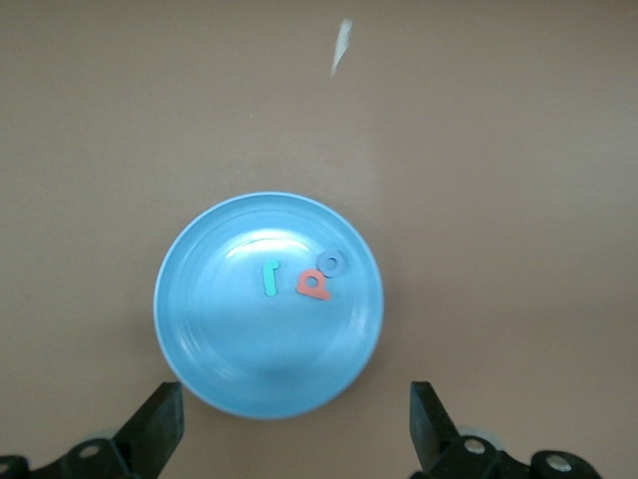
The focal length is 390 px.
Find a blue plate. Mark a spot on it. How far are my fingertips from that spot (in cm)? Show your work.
Where the fingertips would meet: at (297, 390), depth ≈ 16.4 cm
Blue plate: at (266, 336), depth ≈ 35.5 cm
Ahead = object depth − fingertip depth = 35.5 − 16.4 = 19.1 cm
Right of the fingertips ≈ -4.1 cm
Down from the fingertips ≈ 2.3 cm
Straight-line distance = √(ahead² + right² + down²) = √(19.1² + (-4.1)² + 2.3²) = 19.7 cm
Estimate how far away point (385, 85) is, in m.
0.375
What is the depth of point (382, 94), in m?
0.375
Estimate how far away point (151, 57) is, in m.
0.346
